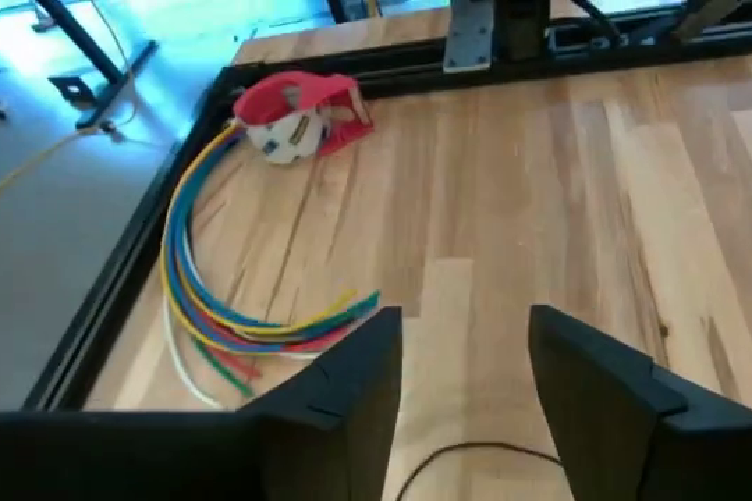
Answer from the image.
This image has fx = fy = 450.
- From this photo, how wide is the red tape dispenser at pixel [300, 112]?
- 119 millimetres
